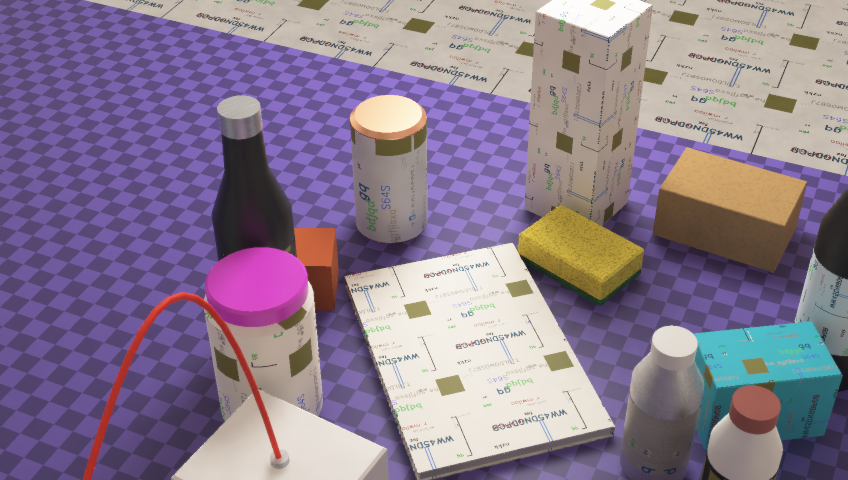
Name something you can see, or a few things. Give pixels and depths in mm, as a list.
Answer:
- box [773, 367]: 862 mm
- book [473, 362]: 945 mm

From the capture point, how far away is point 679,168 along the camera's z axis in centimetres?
107.2

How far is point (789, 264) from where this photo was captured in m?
1.051

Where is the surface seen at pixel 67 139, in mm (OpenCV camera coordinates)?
(-362, -102, 1209)

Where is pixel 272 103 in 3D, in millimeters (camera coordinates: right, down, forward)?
(-160, -144, 1258)

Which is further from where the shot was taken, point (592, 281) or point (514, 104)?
point (514, 104)

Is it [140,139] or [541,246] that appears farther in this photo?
[140,139]

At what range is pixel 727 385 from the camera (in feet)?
2.785

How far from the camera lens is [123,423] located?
913mm

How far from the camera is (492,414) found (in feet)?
2.960

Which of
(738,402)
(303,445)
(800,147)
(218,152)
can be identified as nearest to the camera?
(738,402)

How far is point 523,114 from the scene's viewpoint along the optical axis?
1.238 meters

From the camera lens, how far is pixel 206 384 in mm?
944

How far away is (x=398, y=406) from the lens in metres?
0.909

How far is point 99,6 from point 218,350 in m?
0.721

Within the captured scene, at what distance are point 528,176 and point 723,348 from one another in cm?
28.1

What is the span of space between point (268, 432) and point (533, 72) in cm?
41.4

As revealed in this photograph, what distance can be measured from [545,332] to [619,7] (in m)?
0.276
